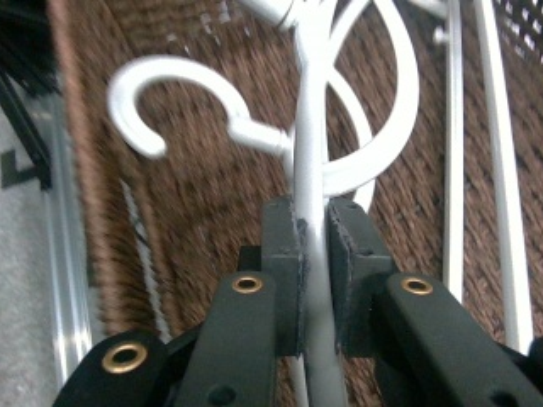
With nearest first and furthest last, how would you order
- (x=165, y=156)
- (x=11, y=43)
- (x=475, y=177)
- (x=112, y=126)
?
(x=112, y=126), (x=475, y=177), (x=165, y=156), (x=11, y=43)

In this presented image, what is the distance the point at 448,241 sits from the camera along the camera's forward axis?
0.207 m

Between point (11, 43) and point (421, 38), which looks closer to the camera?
point (421, 38)

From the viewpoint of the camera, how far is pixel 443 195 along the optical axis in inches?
8.64

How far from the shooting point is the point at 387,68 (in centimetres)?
25.6

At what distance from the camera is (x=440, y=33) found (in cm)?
25.3

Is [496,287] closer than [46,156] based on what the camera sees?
Yes

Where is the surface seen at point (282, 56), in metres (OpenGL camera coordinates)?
(0.008, 0.108, -0.269)

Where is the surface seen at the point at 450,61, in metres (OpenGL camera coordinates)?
(0.122, 0.096, -0.246)

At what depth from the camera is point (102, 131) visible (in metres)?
0.135

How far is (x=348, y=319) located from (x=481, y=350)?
0.029 meters

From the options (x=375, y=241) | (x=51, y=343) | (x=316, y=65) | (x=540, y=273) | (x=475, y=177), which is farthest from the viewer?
(x=51, y=343)

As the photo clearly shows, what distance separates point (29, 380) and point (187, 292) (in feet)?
3.098

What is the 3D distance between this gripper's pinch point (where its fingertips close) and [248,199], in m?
0.121

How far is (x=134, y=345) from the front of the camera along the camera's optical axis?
59 mm

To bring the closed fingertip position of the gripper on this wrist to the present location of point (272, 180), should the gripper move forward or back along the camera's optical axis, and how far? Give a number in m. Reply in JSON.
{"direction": "forward", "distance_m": 0.121}

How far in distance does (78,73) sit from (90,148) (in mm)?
33

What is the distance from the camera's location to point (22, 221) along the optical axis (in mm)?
1053

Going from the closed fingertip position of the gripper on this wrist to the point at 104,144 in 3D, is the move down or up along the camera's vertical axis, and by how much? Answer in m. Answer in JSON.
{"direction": "up", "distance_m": 0.027}

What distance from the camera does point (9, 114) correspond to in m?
1.067

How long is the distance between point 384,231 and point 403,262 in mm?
20

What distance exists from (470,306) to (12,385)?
3.538 feet

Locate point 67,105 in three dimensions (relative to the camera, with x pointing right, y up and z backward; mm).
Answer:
(-70, 33, -125)

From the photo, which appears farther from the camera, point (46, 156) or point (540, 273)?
point (46, 156)

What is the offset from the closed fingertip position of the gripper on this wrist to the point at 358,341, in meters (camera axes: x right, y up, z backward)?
(0.008, -0.024, 0.032)

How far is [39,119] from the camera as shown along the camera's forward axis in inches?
46.77

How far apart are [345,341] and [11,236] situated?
121.8 cm
